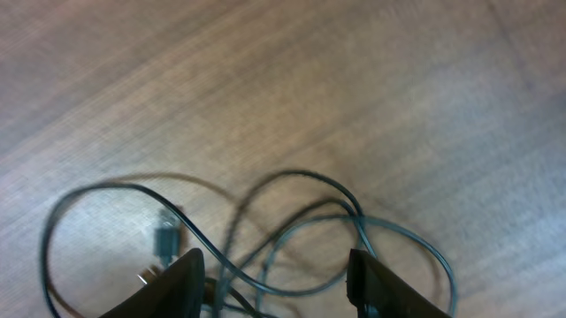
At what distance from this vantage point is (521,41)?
18.1 cm

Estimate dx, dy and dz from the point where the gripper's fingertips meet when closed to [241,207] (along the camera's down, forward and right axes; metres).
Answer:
(-0.003, 0.092, -0.025)

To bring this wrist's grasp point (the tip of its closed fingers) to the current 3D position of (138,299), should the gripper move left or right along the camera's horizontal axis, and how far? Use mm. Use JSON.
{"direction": "left", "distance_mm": 30}

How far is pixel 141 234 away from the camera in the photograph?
0.19 metres

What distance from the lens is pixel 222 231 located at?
7.39 inches

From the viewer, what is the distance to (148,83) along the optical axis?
18.8 cm

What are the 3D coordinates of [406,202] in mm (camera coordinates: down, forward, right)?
(29, 184, 82)

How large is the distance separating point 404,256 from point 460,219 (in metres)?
0.04

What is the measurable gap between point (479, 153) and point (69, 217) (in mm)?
273

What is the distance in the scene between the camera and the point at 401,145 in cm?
18.4

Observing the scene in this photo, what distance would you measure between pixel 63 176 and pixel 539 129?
31.3 centimetres

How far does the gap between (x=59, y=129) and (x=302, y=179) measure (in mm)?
165

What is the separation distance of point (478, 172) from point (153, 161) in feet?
0.69

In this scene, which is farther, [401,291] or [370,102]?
[370,102]

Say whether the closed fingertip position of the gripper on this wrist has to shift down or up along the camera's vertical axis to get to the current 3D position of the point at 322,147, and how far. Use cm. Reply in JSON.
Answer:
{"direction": "up", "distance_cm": 4.2}

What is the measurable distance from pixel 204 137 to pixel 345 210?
0.338 ft

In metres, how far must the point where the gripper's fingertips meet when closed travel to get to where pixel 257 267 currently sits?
0.10

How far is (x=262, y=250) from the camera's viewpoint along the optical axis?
187 mm

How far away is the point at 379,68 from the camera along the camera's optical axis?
18.4 cm

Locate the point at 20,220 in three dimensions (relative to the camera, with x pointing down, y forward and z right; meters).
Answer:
(0.042, 0.191, -0.174)

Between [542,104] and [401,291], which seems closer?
[401,291]

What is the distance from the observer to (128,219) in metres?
0.19

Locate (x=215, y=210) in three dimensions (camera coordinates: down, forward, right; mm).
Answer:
(34, 188, -42)

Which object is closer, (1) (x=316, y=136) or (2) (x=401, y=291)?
(2) (x=401, y=291)

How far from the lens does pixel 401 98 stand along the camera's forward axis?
184 mm
